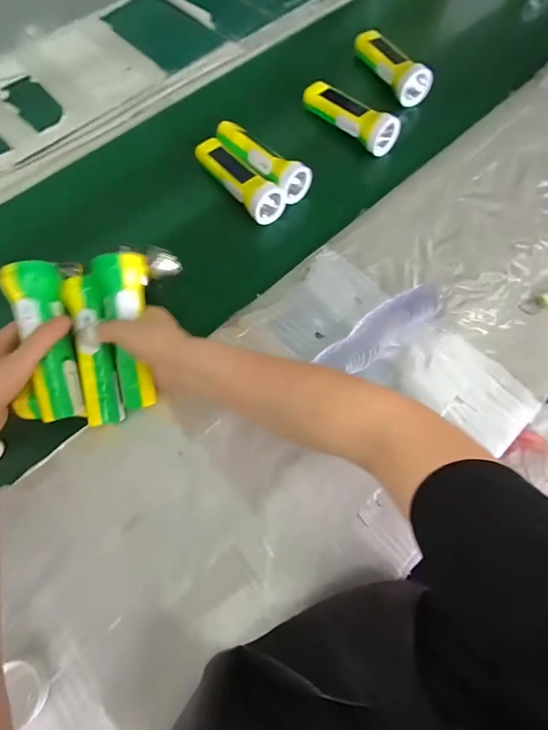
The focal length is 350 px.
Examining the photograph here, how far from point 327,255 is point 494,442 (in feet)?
1.033

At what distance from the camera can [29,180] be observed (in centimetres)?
55.8

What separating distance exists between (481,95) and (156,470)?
834mm

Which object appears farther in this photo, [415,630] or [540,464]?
[540,464]

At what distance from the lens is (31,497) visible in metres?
0.377

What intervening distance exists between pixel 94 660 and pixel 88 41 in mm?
980

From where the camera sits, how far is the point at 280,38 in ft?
2.135

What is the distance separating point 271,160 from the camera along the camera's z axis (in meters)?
0.511

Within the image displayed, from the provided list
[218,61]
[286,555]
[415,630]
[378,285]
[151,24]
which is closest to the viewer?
[415,630]

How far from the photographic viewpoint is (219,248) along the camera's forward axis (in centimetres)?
52.3

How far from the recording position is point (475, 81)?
0.614 metres

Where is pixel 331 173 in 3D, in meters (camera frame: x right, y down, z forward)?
(0.099, -0.328, 0.592)

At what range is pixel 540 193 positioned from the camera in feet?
1.696

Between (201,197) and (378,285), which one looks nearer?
(378,285)

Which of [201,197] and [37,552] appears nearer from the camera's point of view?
[37,552]

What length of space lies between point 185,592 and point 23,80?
0.886 meters

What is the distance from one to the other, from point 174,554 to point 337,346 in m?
0.294

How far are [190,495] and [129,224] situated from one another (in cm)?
39.3

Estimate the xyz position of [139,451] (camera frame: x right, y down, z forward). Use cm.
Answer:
(-15.4, 9.8, 39.5)

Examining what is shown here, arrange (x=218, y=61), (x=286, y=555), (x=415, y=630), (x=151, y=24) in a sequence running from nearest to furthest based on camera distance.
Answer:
(x=415, y=630) < (x=286, y=555) < (x=218, y=61) < (x=151, y=24)

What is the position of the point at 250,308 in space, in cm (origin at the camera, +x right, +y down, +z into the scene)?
(-3.1, -7.5, 45.9)

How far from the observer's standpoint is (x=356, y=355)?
0.423m

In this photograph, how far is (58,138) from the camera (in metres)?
0.580
